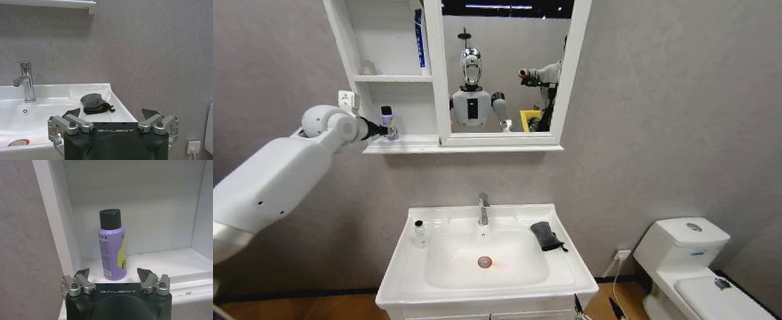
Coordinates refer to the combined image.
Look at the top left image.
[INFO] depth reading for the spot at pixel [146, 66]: 76.5 centimeters
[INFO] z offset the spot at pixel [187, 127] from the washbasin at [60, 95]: 19.2 centimeters
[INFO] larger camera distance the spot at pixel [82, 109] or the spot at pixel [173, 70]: the spot at pixel [173, 70]
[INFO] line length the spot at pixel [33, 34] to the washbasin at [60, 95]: 33.2 centimeters
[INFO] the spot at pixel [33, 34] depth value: 64.5 centimeters
